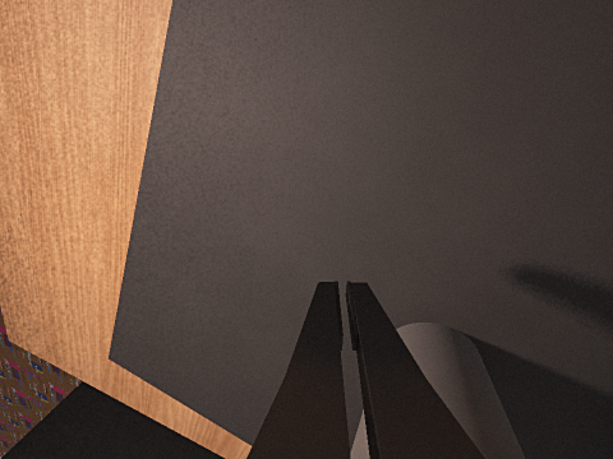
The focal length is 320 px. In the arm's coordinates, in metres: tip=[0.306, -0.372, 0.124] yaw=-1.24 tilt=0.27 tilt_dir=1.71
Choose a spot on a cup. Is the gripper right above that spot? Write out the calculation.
Cup: pixel (457, 389)
Going straight down, the gripper lands at: (367, 209)
Offset right in the picture ~ 0.054 m
Offset up in the picture ~ -0.064 m
Picture right, in the arm's axes = (cos(yaw), sin(yaw)) = (cos(-1.24), sin(-1.24)) = (0.325, -0.946)
Picture up, in the arm's axes = (-sin(yaw), cos(yaw)) = (0.946, 0.325)
Move = offset right * picture right + offset up * picture up = 0.054 * (0.325, -0.946) + (-0.064) * (0.946, 0.325) = (-0.043, -0.072) m
New position = tip + move = (0.306, -0.372) + (-0.043, -0.072) = (0.263, -0.444) m
Distance to move = sqrt((-0.043)**2 + (-0.072)**2) = 0.084 m
Lined up (within 0.02 m)? 0.084 >= 0.02, so no
